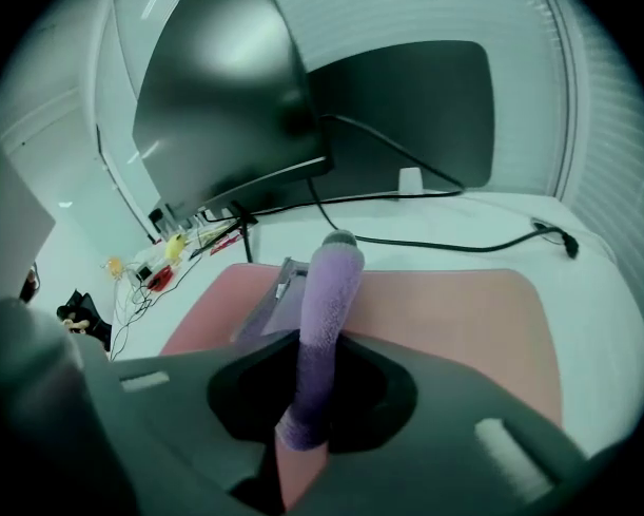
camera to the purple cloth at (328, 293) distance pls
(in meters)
Estimated at 0.090 m.
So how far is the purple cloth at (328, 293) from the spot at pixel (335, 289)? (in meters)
Close to 0.005 m.
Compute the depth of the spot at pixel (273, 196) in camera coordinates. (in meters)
Its depth is about 0.421 m.
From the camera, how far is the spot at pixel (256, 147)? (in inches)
About 6.2 in from the camera.
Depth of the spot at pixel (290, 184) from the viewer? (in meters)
Its depth is about 0.375 m.
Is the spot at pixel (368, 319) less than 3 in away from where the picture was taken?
no
